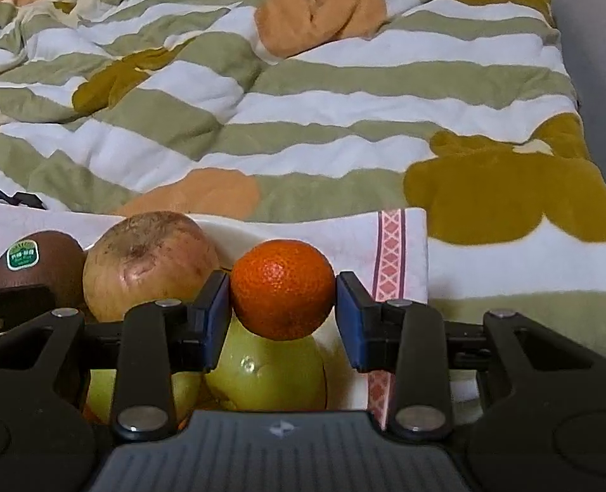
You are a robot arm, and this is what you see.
Prompt: At what distance from the camera does the kiwi at (36, 265) appear in centimeters?
Response: Approx. 21.7 centimeters

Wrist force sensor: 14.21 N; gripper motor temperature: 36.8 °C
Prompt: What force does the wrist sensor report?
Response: The wrist force sensor reports 14.21 N.

Prompt: Seen from the camera, which is farther off, the surface at (146, 230) or the small orange mandarin at (283, 290)?
Response: The surface at (146, 230)

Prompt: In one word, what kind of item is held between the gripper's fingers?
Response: Fruit

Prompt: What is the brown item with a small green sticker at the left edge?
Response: A kiwi

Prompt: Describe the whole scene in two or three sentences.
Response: A black two-fingered gripper holds an orange citrus fruit above a white dish containing other fruit. The dish rests on a white cloth with a red patterned stripe. Behind it is a soft blanket with green and white stripes and brown and tan shapes.

Prompt: How far from the camera would you say the green apple at (274, 370) is in centimeters?
Response: Approx. 20.2 centimeters

